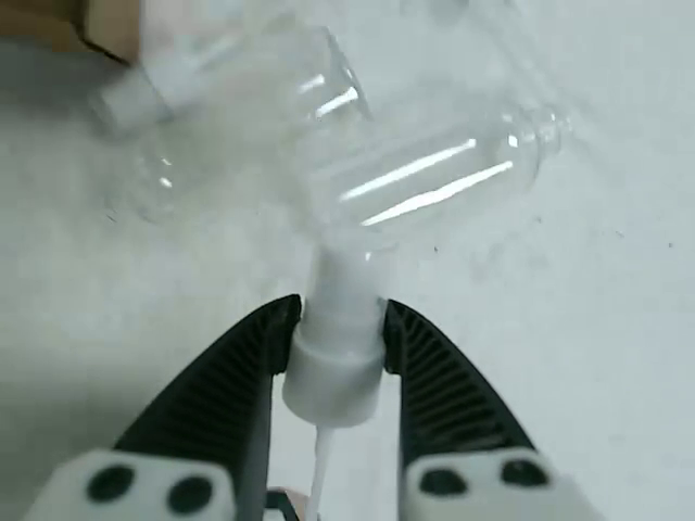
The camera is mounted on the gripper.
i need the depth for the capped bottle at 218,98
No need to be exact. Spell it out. Twenty-one centimetres
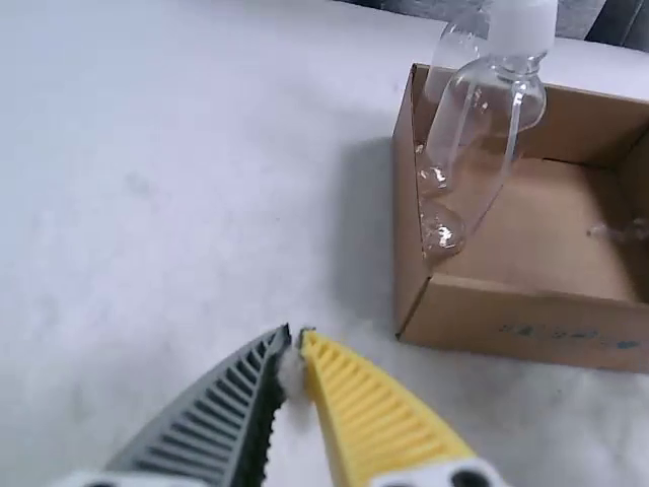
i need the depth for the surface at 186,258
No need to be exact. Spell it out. Twenty-five centimetres
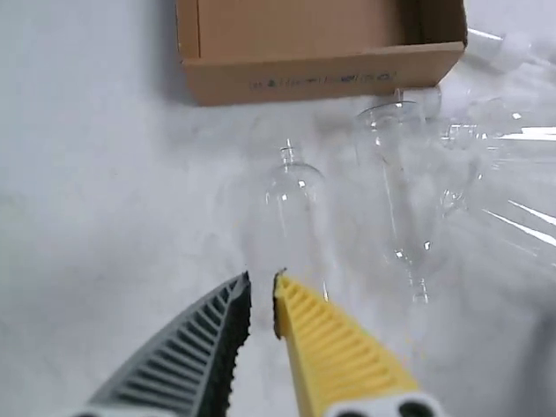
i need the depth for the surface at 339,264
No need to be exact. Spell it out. Twenty-five centimetres
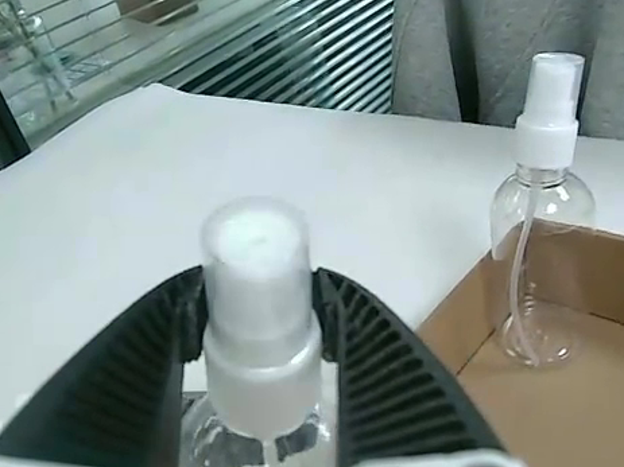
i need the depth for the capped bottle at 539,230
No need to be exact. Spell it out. Twenty-seven centimetres
